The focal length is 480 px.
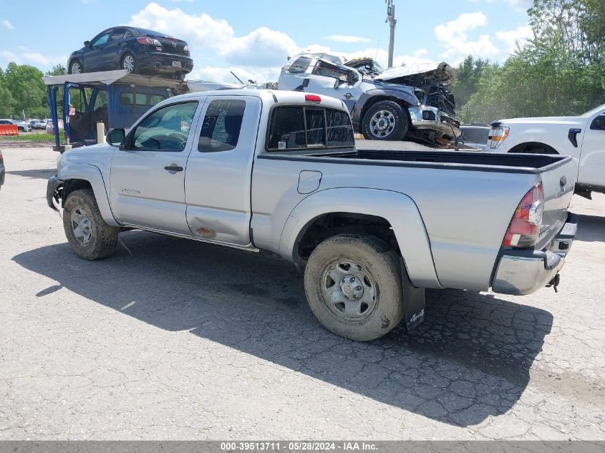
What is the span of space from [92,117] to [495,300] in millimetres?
13208

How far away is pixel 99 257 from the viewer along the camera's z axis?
18.3 feet

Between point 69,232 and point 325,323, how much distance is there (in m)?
3.62

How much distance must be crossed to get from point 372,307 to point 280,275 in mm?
1827

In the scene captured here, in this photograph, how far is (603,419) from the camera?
9.16 ft

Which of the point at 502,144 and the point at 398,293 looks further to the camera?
the point at 502,144

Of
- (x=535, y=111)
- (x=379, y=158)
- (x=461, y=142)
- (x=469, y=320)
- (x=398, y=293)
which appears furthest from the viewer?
(x=535, y=111)

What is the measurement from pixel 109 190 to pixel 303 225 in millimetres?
2575

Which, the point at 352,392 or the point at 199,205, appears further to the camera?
the point at 199,205

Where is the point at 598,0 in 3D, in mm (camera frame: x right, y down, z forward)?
(17385, -13302, 28359)

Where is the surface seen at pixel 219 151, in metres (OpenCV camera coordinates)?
(-0.75, -0.68, 4.37)

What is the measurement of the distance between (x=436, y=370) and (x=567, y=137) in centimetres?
645

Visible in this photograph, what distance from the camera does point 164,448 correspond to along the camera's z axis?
250cm

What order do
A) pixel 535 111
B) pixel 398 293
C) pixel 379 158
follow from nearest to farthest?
pixel 398 293 → pixel 379 158 → pixel 535 111

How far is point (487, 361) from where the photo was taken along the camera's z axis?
3.46 m

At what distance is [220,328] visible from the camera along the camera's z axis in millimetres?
3914

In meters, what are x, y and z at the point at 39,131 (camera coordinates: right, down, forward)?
(-31.97, -11.56, 58.53)

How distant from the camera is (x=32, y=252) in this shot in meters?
5.99

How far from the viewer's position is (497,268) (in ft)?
10.1

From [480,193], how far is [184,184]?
2.72 m

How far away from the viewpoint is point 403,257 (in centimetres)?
343

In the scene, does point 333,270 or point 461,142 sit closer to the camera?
point 333,270

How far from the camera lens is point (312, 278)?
3883 mm
